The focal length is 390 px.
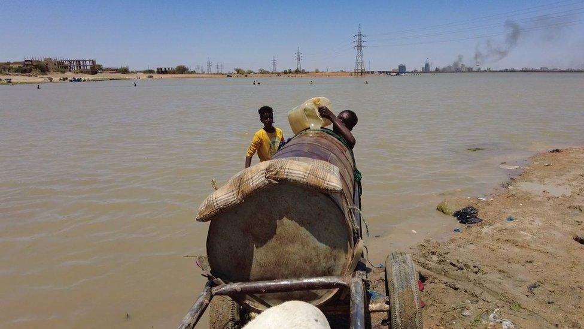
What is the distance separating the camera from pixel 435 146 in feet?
35.1

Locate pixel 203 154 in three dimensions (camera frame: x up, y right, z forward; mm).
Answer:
(256, -2239, 9852)

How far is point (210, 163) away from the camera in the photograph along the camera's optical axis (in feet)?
29.4

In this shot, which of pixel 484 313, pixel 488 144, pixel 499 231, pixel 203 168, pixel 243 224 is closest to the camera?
pixel 243 224

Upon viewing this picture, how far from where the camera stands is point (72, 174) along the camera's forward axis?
8148mm

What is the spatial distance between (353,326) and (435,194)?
219 inches

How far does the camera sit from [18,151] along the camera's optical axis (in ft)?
33.8

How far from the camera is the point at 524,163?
28.7 ft

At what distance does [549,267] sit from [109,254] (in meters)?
4.99

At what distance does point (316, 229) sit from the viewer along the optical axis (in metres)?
2.29

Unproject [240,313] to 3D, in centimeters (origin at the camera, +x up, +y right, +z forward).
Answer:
(-105, -36, 275)

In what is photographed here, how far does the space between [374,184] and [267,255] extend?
532cm

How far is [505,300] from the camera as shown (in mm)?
3410

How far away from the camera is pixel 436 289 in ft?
12.1

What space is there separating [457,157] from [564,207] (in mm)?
3996

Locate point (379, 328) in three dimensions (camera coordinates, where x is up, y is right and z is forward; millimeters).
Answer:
(-1384, 738, 3312)

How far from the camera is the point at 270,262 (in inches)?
93.2

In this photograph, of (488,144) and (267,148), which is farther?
(488,144)

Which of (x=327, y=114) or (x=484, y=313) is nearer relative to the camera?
(x=484, y=313)

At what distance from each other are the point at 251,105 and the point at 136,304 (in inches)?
745

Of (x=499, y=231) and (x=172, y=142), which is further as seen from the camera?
(x=172, y=142)

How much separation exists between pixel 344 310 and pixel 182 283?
8.00 feet

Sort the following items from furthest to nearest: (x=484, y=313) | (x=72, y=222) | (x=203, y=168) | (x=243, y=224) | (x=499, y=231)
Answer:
1. (x=203, y=168)
2. (x=72, y=222)
3. (x=499, y=231)
4. (x=484, y=313)
5. (x=243, y=224)
